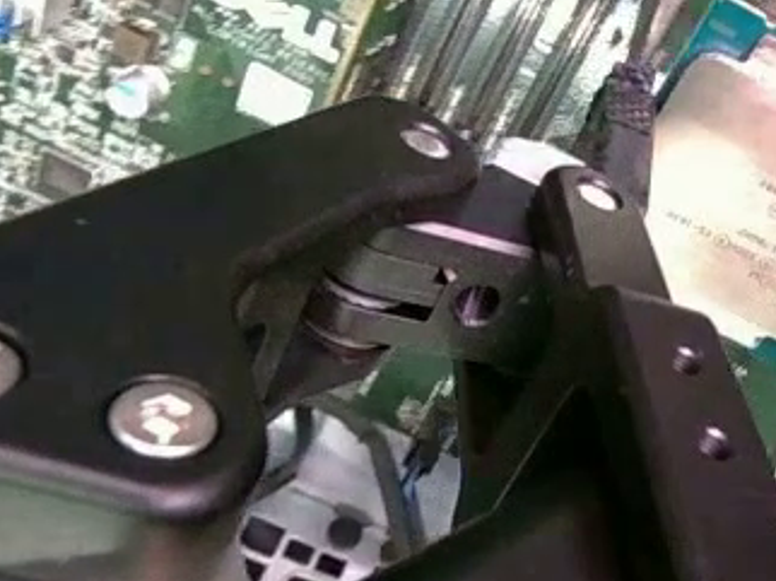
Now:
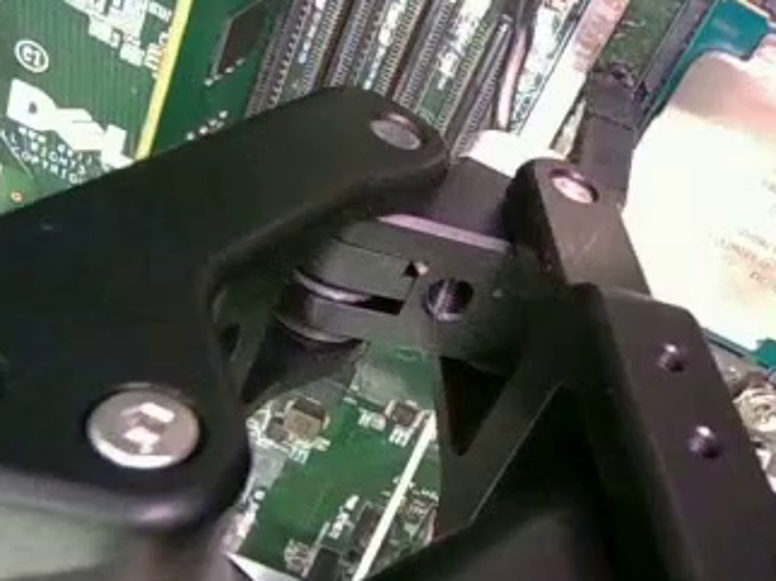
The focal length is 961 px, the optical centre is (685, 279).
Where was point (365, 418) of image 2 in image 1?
hidden
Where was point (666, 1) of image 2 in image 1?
out of view
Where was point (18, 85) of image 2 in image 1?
out of view
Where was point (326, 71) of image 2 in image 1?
out of view
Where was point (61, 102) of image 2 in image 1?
out of view
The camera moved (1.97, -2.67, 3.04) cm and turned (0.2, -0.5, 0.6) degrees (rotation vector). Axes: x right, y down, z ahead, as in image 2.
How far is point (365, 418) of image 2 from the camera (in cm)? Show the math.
In image 1: hidden, so can't triangulate
Depth ~ 18.9 cm
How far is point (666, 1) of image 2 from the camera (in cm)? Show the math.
In image 1: out of view, so can't triangulate
Depth ~ 13.7 cm
